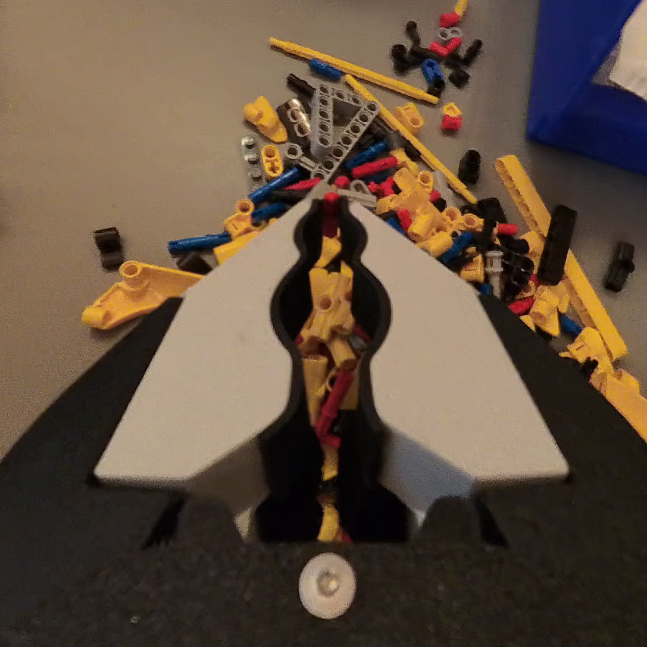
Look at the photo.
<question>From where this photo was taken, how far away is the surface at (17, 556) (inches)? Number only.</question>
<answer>2.4</answer>
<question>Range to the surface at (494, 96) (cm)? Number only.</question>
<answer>23.1</answer>
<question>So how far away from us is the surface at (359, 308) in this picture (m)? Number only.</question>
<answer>0.109</answer>
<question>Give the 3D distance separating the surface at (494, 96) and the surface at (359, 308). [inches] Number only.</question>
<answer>7.3</answer>
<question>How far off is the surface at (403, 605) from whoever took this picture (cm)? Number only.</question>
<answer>5.3</answer>
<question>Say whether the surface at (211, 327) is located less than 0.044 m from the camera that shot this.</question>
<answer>no</answer>
